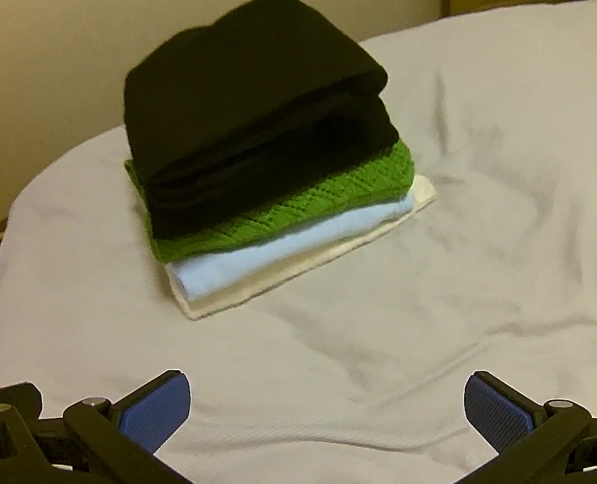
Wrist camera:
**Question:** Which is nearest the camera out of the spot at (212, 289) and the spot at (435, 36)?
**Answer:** The spot at (212, 289)

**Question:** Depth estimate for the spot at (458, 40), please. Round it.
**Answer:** 71 cm

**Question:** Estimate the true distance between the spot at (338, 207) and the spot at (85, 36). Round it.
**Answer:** 127 cm

